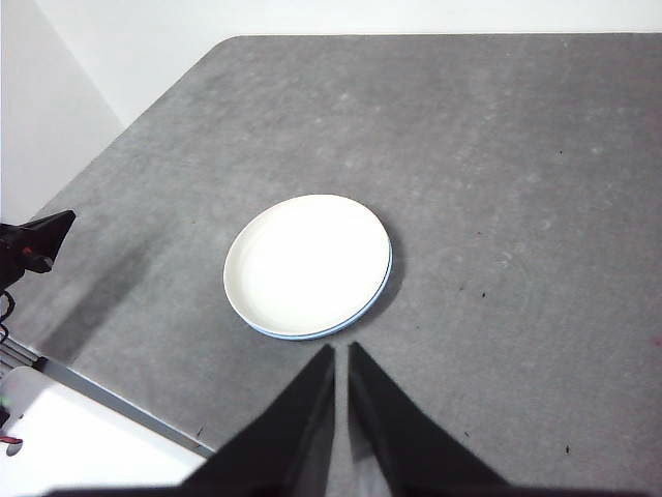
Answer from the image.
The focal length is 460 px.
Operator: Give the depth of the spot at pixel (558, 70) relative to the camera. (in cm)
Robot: approx. 70.5 centimeters
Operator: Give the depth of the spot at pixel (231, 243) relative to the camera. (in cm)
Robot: approx. 65.1 centimeters
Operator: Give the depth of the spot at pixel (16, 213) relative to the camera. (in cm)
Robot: approx. 137.1 centimeters
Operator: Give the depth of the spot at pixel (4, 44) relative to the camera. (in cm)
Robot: approx. 124.4 centimeters
